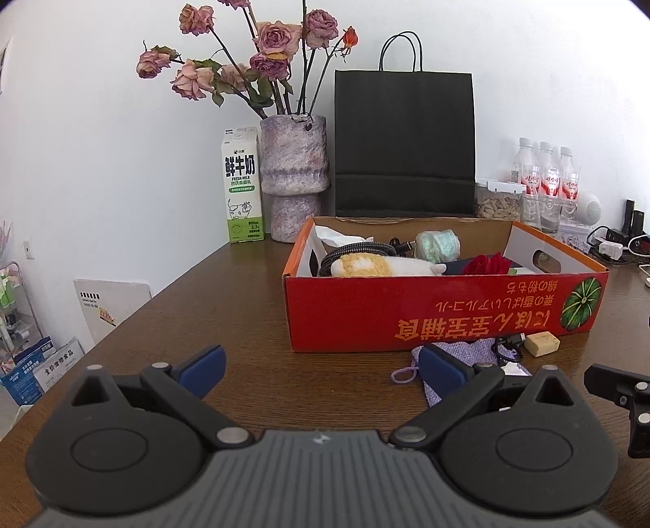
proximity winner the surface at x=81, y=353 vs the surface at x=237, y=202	the surface at x=237, y=202
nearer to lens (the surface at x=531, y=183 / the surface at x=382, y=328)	the surface at x=382, y=328
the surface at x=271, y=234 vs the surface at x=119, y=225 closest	the surface at x=271, y=234
